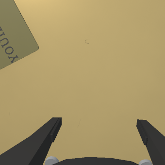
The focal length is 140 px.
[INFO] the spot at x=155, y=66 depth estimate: 12.7 cm
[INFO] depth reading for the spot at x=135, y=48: 12.6 cm
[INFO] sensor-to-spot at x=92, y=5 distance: 12.4 cm
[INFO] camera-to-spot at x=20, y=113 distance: 16.2 cm
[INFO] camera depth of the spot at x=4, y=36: 14.2 cm
